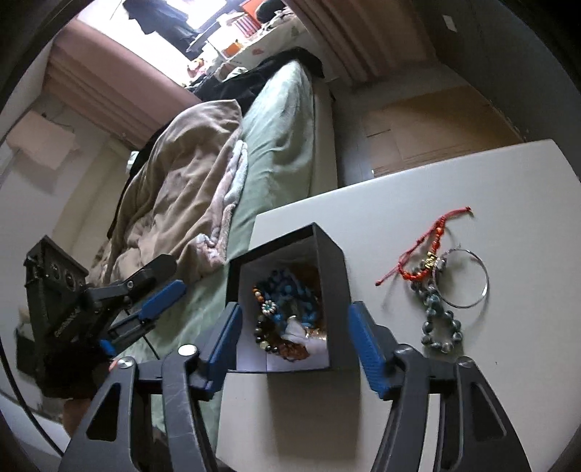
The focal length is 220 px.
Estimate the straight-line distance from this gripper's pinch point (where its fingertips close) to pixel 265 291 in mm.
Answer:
82

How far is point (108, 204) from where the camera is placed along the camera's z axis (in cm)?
153.3

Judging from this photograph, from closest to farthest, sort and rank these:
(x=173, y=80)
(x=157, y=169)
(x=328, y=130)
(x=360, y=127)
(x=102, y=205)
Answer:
(x=157, y=169), (x=328, y=130), (x=360, y=127), (x=173, y=80), (x=102, y=205)

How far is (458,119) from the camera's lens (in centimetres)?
63.7

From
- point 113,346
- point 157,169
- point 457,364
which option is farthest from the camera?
point 157,169

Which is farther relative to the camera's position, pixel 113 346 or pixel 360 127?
pixel 360 127

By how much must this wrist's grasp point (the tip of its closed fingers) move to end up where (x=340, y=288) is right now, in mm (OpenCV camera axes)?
(37, -5, 51)

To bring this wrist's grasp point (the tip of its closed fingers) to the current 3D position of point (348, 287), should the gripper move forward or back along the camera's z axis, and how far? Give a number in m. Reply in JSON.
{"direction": "forward", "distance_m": 0.068}

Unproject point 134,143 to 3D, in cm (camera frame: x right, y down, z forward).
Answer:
(-157.6, -105.0, 161.1)

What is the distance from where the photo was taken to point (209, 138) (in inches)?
19.54

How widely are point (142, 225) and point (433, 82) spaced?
1.539 meters

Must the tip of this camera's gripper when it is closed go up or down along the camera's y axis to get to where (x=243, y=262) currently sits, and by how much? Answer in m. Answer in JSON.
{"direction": "up", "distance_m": 0.023}

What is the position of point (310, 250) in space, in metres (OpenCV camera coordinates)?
(0.015, 0.001, 0.202)

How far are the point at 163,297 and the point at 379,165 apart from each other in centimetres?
87.0

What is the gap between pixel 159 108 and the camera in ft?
4.315

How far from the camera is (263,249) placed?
8.32 inches

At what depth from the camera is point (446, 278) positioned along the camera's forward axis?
0.493ft

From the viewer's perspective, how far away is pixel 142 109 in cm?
129.7

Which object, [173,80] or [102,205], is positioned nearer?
[173,80]

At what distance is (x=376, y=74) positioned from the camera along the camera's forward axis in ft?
3.347

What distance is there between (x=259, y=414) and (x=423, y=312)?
0.191 m

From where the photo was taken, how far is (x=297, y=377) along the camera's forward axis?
188 mm

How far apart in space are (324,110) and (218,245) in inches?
33.93

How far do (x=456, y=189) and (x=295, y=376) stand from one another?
23.9 centimetres

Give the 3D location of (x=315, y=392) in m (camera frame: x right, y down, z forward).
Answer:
(0.020, 0.129, 0.172)

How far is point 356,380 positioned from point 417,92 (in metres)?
1.310

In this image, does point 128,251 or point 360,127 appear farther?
point 360,127
